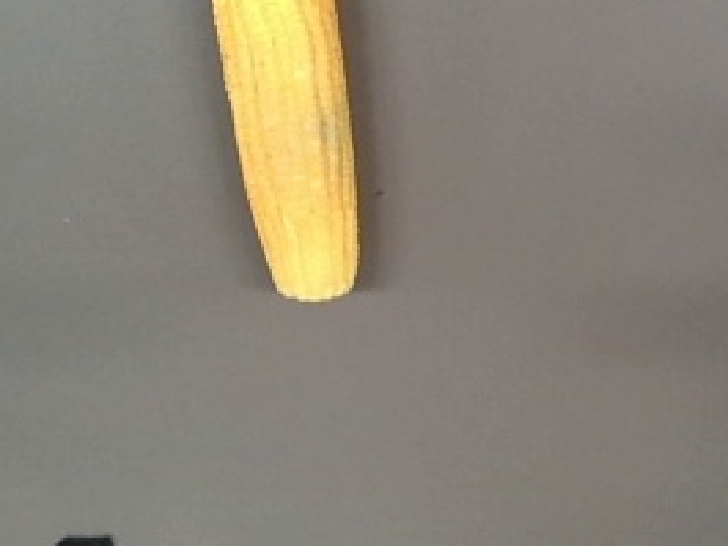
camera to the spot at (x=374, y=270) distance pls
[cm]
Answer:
Looks like 50.8 cm.
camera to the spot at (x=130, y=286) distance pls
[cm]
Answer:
Looks like 52.2 cm.
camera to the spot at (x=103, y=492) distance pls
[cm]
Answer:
Looks like 56.0 cm.
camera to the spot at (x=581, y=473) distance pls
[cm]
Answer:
Looks like 53.2 cm.
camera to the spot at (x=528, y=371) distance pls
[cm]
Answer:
Looks like 51.7 cm.
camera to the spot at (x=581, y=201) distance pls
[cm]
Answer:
Looks like 48.6 cm.
